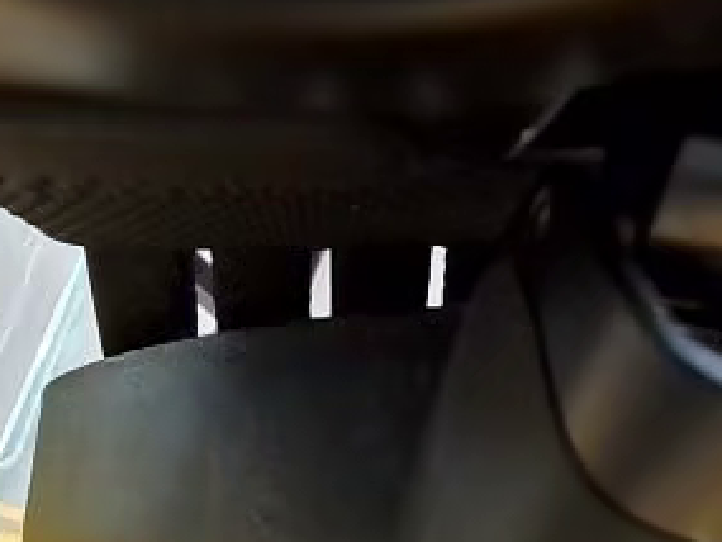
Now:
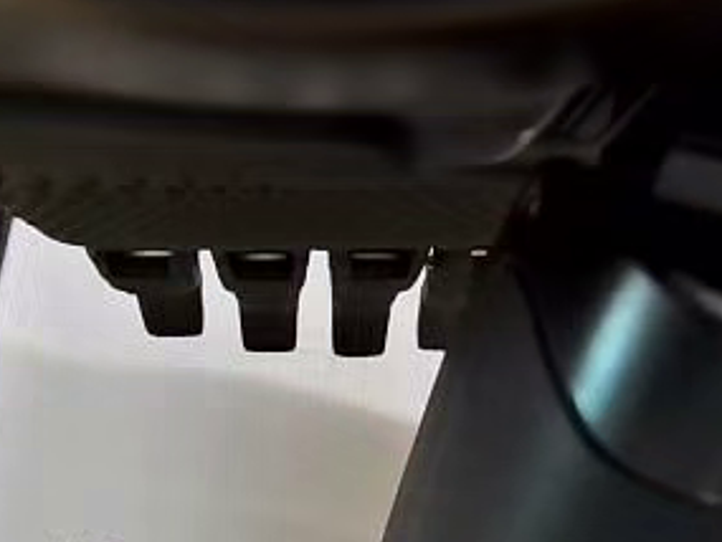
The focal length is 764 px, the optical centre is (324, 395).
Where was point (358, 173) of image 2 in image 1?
on the gripper
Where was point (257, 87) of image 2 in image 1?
on the gripper
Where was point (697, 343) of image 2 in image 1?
on the gripper
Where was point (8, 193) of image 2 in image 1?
on the gripper
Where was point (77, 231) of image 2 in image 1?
on the gripper
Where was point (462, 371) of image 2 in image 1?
on the gripper
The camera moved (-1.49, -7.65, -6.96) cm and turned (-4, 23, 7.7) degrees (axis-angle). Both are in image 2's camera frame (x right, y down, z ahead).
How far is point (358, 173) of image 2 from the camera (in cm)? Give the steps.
Same point in image 1: it moves with the camera, so can't triangulate
Depth by eye ≈ 6.4 cm
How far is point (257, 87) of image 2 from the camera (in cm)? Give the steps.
Same point in image 1: it moves with the camera, so can't triangulate
Depth by eye ≈ 5.6 cm
